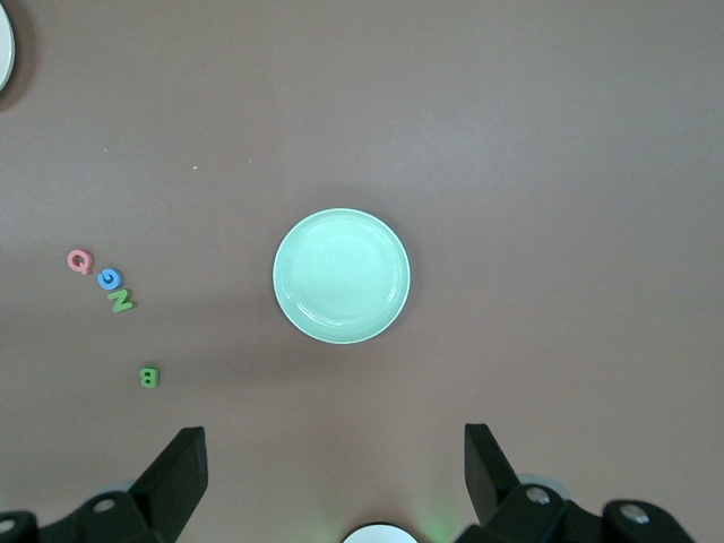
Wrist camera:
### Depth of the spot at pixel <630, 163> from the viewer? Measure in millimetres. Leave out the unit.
627

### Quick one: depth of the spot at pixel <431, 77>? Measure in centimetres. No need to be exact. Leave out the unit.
62

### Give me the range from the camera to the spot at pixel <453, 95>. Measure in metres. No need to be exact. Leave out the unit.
0.62

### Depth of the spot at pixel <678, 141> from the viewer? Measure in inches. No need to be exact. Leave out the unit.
24

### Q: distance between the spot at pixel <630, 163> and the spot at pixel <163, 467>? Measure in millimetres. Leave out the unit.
704

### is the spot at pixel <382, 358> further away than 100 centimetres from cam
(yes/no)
no

